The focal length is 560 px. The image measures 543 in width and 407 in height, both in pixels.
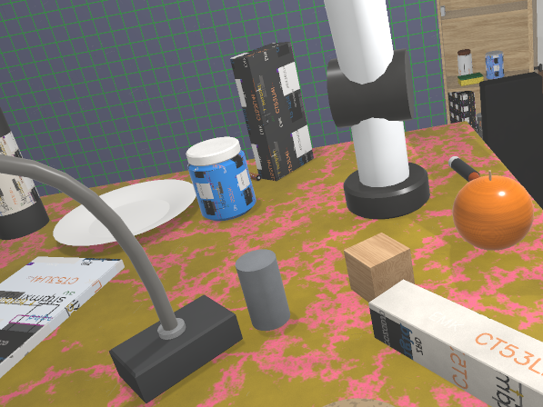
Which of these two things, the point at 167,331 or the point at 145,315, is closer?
the point at 167,331

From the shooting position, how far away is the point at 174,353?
0.480m

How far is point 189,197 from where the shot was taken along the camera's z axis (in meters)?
0.838

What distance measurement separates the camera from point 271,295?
0.513 m

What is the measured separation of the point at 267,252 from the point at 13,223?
0.516 m

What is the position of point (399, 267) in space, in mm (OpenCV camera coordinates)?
(120, 60, 515)

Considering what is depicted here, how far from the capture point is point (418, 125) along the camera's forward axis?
1.171 meters

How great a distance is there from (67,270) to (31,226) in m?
0.211

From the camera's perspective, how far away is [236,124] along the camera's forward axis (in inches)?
47.26

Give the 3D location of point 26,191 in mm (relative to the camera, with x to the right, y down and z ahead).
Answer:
(-366, -18, 875)

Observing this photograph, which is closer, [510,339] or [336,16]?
[510,339]

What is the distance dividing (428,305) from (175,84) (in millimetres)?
864

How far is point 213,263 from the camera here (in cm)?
67.0

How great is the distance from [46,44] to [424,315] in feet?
3.304

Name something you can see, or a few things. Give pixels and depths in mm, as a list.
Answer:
- book (14,318): 634 mm
- block (377,265): 503 mm
- box (497,362): 369 mm

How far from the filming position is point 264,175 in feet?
2.882

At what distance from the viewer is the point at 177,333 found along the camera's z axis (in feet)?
1.630

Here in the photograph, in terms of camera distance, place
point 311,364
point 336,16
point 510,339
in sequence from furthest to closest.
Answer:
point 336,16 > point 311,364 > point 510,339
